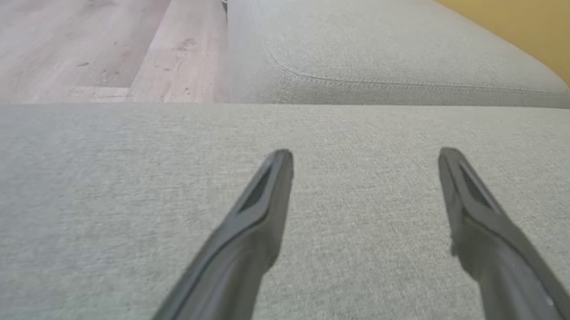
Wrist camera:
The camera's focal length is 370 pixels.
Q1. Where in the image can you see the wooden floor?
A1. (x=28, y=14)

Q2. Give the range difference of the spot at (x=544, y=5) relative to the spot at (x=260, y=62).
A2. 5.1 inches

